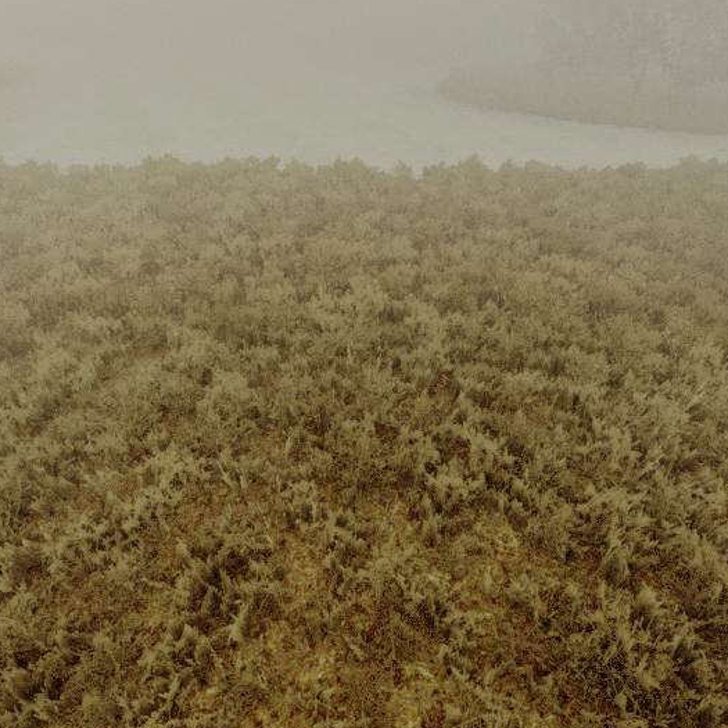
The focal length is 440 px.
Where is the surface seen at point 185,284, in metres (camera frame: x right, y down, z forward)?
(-2.99, -1.29, 7.58)

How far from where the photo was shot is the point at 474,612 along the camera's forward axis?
3.23 meters

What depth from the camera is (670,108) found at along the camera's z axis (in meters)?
27.9

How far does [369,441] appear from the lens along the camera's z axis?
13.9 feet

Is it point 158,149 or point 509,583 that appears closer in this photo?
point 509,583

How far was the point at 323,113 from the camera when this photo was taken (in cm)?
2541

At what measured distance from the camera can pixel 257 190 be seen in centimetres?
1193

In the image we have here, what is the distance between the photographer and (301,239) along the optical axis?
9189 millimetres

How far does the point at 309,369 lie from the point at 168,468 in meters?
2.22

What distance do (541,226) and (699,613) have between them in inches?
313

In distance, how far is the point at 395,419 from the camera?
16.1ft

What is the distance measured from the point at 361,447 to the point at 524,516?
172 centimetres

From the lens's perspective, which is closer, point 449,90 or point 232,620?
point 232,620

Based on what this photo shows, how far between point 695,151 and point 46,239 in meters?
26.3

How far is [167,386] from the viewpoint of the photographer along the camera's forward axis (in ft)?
17.0

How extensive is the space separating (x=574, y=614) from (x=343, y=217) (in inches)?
331

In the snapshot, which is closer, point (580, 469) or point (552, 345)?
point (580, 469)

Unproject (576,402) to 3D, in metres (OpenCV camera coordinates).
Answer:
(2.77, 0.52, 5.73)

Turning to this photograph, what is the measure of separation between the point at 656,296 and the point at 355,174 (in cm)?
824

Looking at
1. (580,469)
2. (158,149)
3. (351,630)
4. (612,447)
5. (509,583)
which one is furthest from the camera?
(158,149)

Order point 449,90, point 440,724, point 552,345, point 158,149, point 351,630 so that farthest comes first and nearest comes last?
point 449,90 > point 158,149 > point 552,345 > point 351,630 > point 440,724

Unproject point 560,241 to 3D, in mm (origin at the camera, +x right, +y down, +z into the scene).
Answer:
(4069, -2483, 9274)
